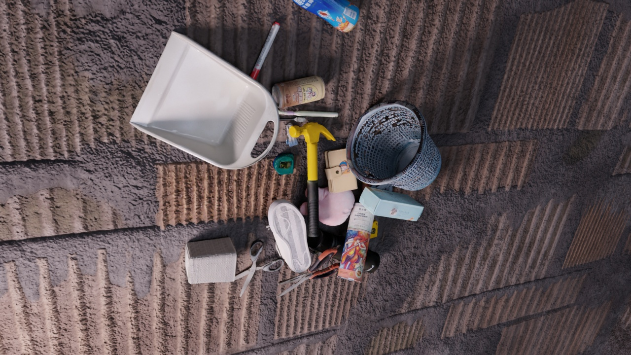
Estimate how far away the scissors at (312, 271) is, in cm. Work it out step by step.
Opposite edges: (278, 296), (339, 246)
Actual span across the line of sight: about 21.9 cm
Span in pixels = sqrt((339 - 278)^2 + (296 - 246)^2) = 79 px
Focal length: about 450 px
Distance = focal length * actual span / span in pixels = 450 * 21.9 / 79 = 124.7 cm
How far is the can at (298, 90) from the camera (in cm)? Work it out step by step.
Opposite edges: (273, 97), (324, 85)
Actual span across the line of sight: about 12.5 cm
Span in pixels = sqrt((324 - 273)^2 + (97 - 85)^2) = 52 px
Distance = focal length * actual span / span in pixels = 450 * 12.5 / 52 = 108.2 cm
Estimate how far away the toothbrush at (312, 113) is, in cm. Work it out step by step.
Opposite edges: (278, 113), (338, 114)
Actual span across the line of sight: about 15.0 cm
Span in pixels = sqrt((338 - 278)^2 + (114 - 113)^2) = 60 px
Distance = focal length * actual span / span in pixels = 450 * 15.0 / 60 = 112.5 cm
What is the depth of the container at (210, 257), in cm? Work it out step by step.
Opposite edges: (184, 260), (236, 260)
Actual span across the line of sight: about 13.1 cm
Span in pixels = 236 - 184 = 52 px
Distance = focal length * actual span / span in pixels = 450 * 13.1 / 52 = 113.4 cm
